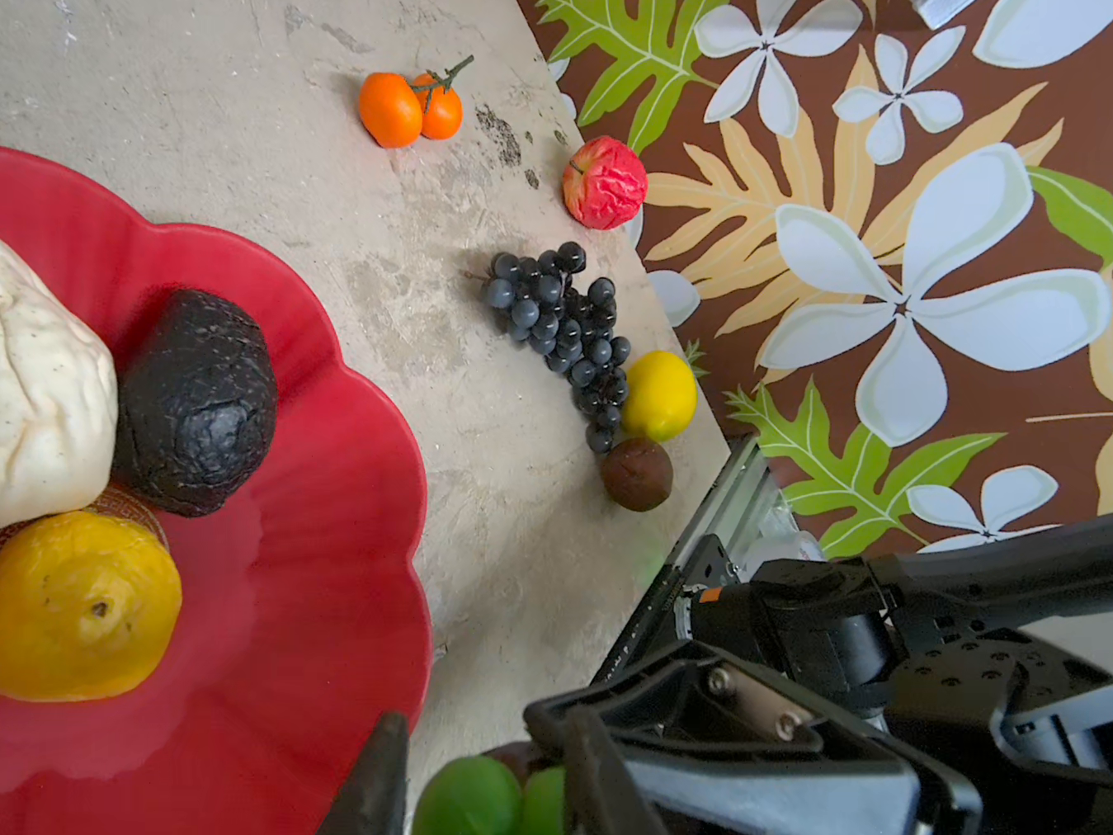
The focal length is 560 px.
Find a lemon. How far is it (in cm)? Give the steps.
Position in the image: (662, 403)
Edges: (629, 392), (697, 401)
Span in the image = sqrt((697 - 629)^2 + (401 - 392)^2) = 69 px
Physical span ≈ 5.7 cm
Depth = focal length * physical span / span in the image = 560 * 5.7 / 69 = 46.3 cm
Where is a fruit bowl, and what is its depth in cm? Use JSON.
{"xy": [139, 809], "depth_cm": 19.1}
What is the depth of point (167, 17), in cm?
30.1
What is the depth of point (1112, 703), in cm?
19.3
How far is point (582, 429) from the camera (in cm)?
44.8
